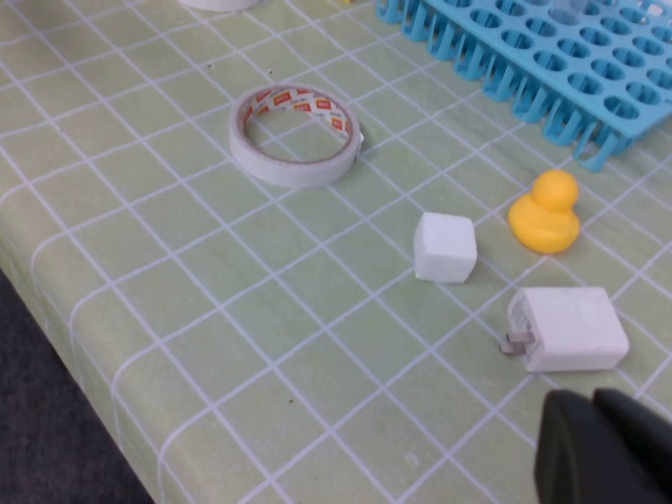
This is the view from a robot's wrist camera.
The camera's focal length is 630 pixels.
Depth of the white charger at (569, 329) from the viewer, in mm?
about 370 mm
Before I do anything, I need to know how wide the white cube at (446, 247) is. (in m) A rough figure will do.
about 0.04 m
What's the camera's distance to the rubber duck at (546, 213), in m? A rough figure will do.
about 0.44 m
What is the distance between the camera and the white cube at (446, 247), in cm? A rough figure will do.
about 40 cm
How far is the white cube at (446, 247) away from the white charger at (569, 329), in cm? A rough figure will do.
about 9 cm
